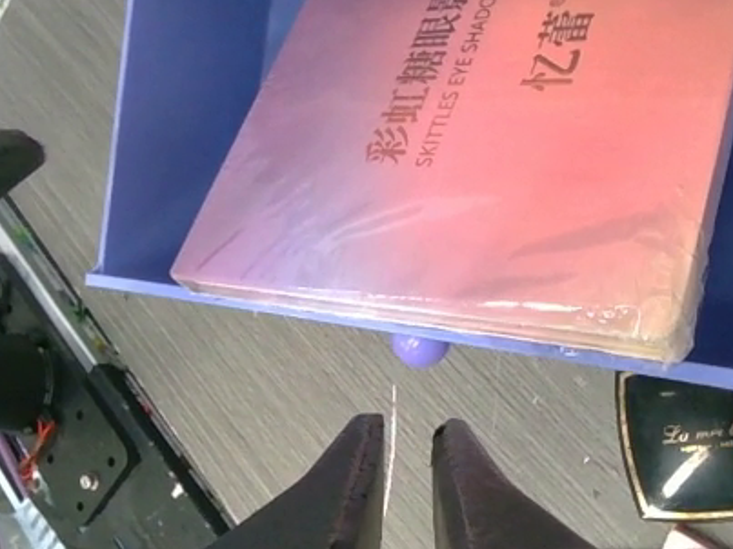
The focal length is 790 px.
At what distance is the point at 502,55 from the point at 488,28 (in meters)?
0.013

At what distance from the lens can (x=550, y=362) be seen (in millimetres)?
346

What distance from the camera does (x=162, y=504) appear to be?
462 mm

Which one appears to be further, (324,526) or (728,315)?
(728,315)

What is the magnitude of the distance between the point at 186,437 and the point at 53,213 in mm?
188

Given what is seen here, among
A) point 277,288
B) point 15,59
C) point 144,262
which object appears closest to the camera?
point 277,288

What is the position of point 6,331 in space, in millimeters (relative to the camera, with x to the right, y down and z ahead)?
(-239, 39, 539)

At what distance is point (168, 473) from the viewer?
1.519 feet

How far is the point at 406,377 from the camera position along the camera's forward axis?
1.263 feet

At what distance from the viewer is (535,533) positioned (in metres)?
0.085

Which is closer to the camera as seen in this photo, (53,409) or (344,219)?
(344,219)

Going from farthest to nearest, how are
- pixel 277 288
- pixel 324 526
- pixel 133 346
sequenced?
pixel 133 346
pixel 277 288
pixel 324 526

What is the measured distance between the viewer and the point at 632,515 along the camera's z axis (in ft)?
1.048

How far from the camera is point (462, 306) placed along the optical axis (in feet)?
0.620

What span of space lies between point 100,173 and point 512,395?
0.311 meters

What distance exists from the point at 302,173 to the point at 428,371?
0.550ft

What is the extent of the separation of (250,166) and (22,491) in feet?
1.258

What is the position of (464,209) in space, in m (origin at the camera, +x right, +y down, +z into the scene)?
(0.026, -0.016, 0.204)

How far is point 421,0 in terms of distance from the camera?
0.835 ft

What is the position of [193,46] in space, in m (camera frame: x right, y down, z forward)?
(-0.064, -0.085, 0.308)

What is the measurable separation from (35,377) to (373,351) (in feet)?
0.768

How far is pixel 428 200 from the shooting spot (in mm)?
210

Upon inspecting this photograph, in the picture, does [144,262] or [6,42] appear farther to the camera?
[6,42]
